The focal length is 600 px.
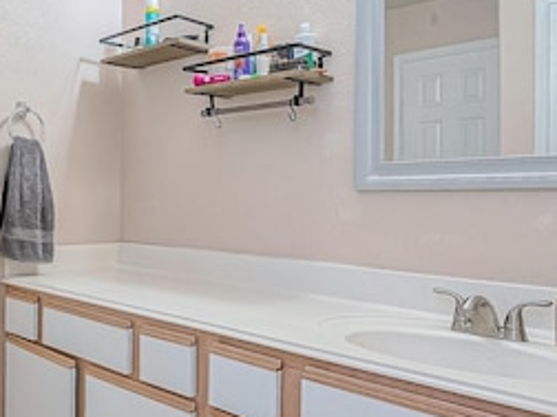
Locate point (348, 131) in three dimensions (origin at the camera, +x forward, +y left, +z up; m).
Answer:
(1.88, -0.18, 0.23)

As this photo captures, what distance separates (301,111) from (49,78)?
979 mm

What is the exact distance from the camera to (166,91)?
7.58 feet

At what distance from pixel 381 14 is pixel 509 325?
34.8 inches

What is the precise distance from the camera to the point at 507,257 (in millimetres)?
1664

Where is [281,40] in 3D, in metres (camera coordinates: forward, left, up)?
(2.01, 0.00, 0.56)

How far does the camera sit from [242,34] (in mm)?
1995

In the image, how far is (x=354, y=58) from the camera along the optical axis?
6.10ft

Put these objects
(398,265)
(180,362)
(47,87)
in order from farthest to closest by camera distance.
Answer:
(47,87), (398,265), (180,362)

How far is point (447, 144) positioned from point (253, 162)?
0.62 m

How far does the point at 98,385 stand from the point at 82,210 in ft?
2.79

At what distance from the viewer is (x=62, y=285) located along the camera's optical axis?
6.22ft

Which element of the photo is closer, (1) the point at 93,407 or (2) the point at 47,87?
(1) the point at 93,407

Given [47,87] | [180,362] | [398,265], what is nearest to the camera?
[180,362]

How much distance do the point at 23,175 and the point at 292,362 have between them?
1.21 metres

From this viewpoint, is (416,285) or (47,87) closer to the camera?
(416,285)

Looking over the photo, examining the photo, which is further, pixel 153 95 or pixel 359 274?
pixel 153 95

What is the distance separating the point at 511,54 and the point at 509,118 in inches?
6.2

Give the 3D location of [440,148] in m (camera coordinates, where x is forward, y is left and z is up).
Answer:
(1.75, -0.40, 0.16)

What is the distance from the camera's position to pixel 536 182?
1.61 meters

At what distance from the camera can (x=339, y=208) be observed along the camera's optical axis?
1.90 metres

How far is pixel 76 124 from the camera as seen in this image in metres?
2.29

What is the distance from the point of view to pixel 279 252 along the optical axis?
2.02 metres
